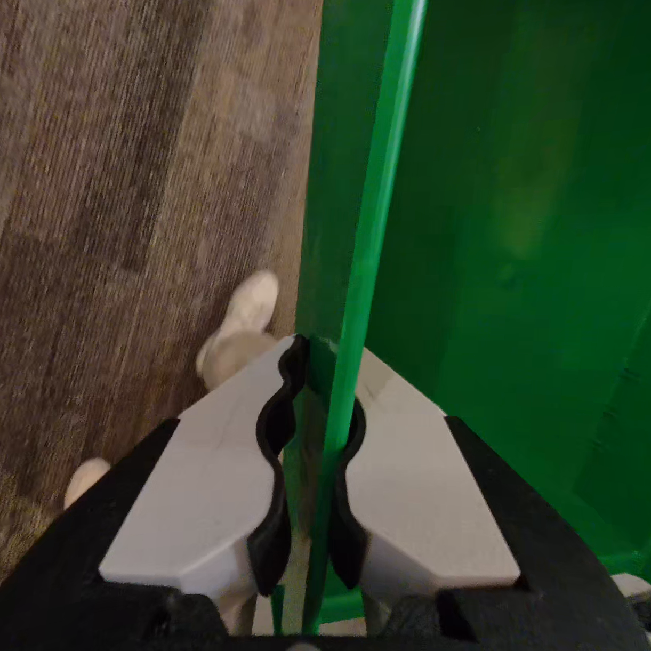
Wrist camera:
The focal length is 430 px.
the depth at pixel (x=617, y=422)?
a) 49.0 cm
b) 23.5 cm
b) 23.5 cm
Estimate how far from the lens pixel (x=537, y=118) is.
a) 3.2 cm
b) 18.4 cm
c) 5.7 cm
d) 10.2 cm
b) 18.4 cm
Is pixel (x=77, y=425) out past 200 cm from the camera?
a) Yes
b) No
b) No
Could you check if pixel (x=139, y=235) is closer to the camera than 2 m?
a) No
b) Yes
b) Yes
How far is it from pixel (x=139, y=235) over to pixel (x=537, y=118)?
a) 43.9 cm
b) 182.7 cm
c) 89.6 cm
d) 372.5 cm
c) 89.6 cm
